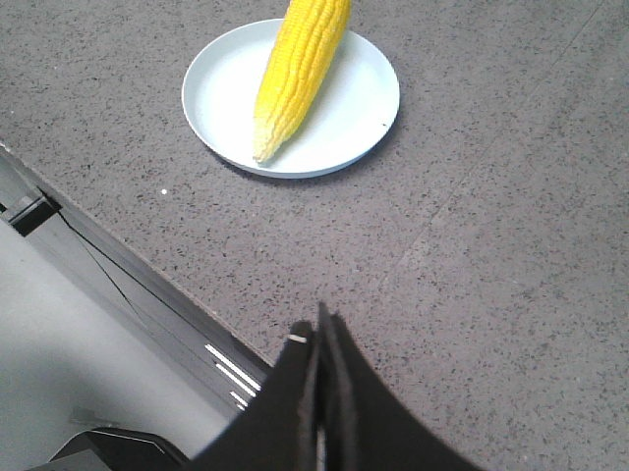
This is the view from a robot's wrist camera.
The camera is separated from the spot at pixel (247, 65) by 44.9 centimeters.
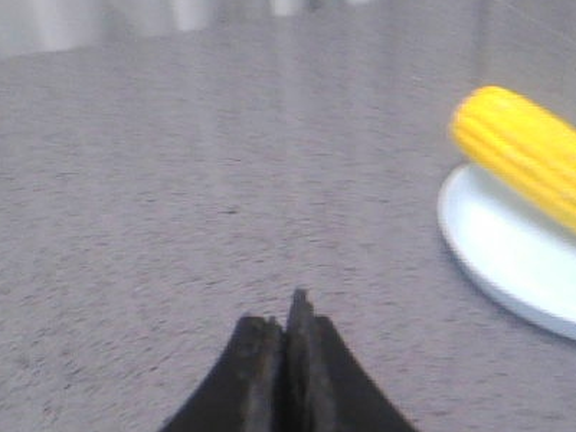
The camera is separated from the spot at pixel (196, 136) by 53.6 centimeters.
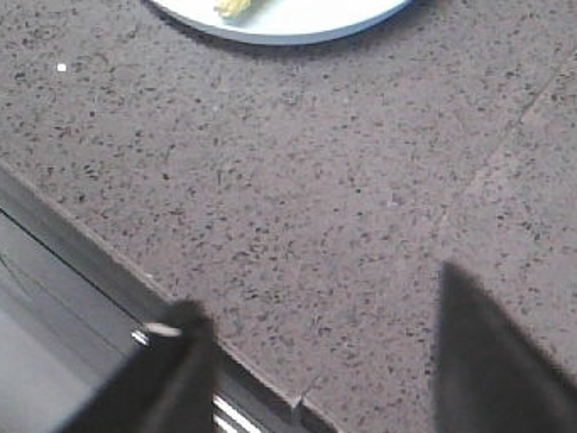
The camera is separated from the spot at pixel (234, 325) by 32.3 centimeters.
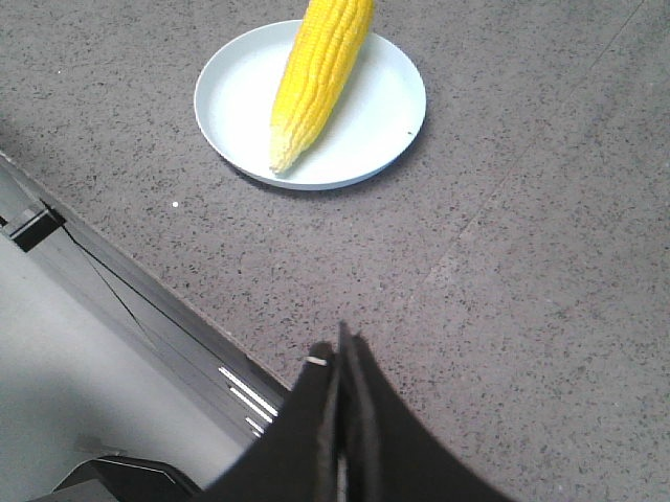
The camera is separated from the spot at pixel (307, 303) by 33.8 centimeters.
